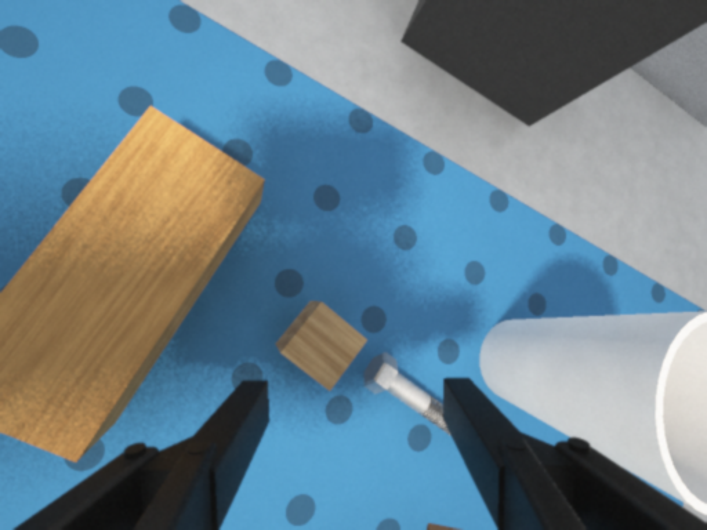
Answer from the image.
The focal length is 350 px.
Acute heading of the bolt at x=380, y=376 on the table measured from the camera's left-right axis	36°
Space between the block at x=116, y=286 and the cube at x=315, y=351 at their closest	45 mm
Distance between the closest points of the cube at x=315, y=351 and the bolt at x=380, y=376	19 mm
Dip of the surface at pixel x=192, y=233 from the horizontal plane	0°
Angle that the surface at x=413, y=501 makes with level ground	0°
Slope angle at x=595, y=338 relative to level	84°
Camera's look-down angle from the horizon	72°
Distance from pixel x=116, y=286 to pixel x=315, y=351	84 mm
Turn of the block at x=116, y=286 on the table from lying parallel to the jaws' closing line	59°
